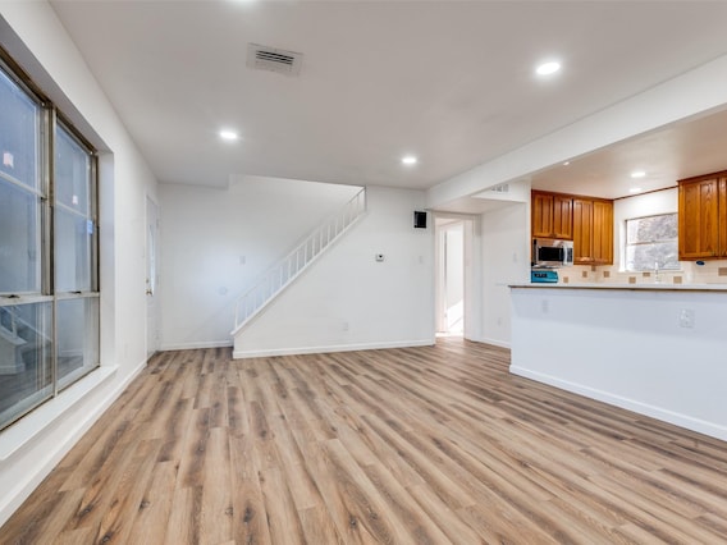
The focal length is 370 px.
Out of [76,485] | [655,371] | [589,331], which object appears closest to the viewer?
[76,485]

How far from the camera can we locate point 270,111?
3.35m

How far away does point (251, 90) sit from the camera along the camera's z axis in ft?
9.73

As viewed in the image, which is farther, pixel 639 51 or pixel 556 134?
pixel 556 134

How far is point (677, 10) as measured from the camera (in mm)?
2033

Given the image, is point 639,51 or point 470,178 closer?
point 639,51

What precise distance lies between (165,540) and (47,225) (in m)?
2.03

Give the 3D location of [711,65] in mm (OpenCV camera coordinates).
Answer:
(2392, -1423, 2483)

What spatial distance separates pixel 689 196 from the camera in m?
5.20

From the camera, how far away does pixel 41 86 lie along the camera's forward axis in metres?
2.22

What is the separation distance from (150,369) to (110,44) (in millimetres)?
3580

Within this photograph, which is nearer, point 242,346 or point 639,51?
point 639,51

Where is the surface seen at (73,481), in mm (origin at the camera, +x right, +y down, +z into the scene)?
(-1567, 1131, 2003)

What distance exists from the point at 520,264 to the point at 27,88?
5833mm

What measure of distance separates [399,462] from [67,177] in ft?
10.3

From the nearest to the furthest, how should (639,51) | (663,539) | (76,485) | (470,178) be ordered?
1. (663,539)
2. (76,485)
3. (639,51)
4. (470,178)

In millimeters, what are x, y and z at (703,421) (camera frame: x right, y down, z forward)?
(2462, 1079, 2615)

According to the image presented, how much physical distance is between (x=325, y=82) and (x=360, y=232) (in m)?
3.21

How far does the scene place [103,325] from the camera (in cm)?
327

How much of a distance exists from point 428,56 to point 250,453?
2871 millimetres

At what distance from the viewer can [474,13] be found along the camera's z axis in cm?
208

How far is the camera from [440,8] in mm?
2048

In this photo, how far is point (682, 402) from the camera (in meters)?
2.74
